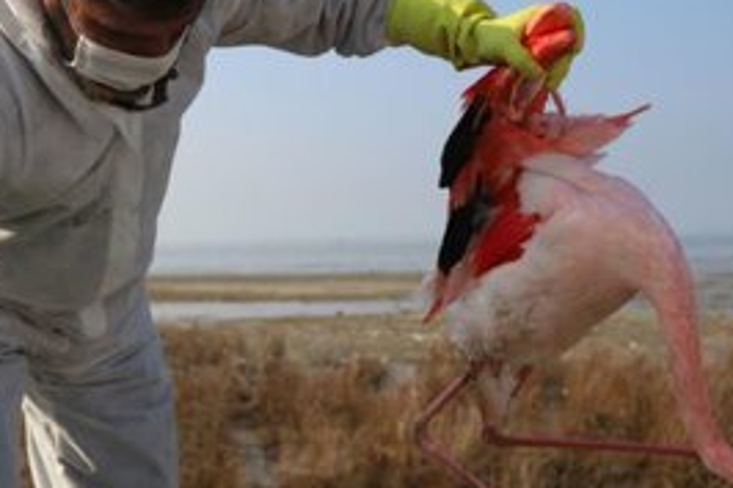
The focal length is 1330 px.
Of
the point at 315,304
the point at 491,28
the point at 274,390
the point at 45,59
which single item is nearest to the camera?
the point at 45,59

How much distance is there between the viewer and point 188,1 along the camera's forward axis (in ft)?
7.97

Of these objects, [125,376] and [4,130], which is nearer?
[4,130]

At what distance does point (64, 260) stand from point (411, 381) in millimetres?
7165

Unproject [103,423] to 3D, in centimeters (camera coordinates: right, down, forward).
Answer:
(-67, 45, 331)

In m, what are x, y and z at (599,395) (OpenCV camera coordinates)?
(1.59, 1.04, 9.24)

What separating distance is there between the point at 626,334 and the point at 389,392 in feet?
22.3

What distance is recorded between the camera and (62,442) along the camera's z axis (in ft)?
11.0

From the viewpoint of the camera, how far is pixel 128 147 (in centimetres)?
287

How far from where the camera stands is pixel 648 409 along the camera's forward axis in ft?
29.7

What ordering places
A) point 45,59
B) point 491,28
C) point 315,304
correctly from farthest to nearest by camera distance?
point 315,304
point 491,28
point 45,59

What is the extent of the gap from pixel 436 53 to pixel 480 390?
2.80 ft

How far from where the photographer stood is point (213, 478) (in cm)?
802

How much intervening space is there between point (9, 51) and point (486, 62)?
3.87ft

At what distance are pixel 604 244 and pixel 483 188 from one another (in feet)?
1.26

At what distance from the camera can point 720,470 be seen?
115 inches

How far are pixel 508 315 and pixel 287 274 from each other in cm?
4374

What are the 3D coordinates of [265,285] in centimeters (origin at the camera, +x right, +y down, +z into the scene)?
(-290, 119, 3817)

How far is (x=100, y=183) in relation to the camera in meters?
2.88

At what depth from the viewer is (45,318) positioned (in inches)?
121

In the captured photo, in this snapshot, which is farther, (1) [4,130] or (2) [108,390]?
(2) [108,390]

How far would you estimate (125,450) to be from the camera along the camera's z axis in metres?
3.35
